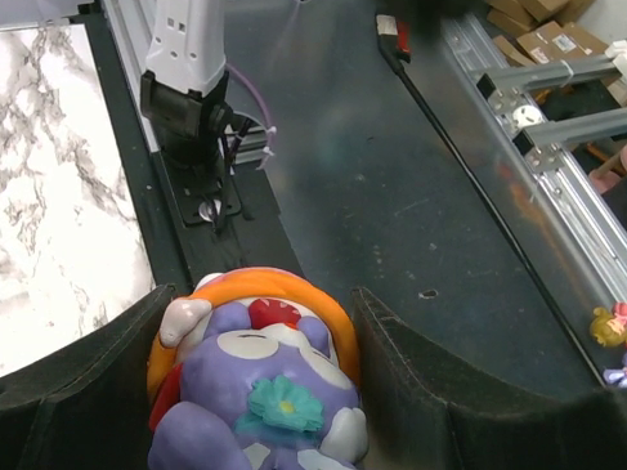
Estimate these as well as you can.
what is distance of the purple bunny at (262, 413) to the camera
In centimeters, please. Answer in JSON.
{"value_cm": 8.4}

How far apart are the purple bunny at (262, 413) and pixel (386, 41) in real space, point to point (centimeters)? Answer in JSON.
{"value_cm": 77.6}

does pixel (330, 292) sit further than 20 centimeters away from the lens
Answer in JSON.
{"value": true}

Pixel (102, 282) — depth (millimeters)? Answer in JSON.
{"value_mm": 516}

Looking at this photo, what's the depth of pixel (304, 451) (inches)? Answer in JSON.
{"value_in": 3.3}

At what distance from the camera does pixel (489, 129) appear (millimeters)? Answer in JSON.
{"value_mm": 769}

